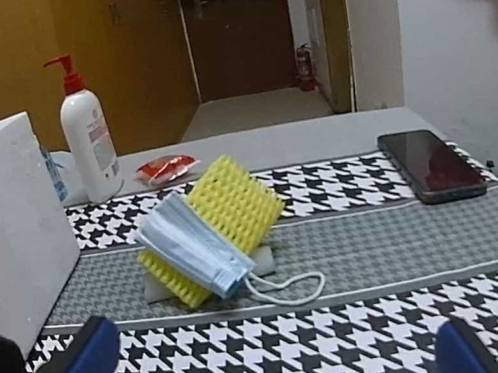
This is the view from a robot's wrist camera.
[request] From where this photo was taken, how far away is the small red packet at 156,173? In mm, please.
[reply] 480
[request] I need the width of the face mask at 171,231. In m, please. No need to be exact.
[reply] 0.04
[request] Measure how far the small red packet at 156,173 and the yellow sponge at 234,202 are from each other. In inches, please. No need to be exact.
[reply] 8
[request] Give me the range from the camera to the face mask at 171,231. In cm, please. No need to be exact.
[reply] 28
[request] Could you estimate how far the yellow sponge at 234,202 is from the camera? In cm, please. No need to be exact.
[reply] 31
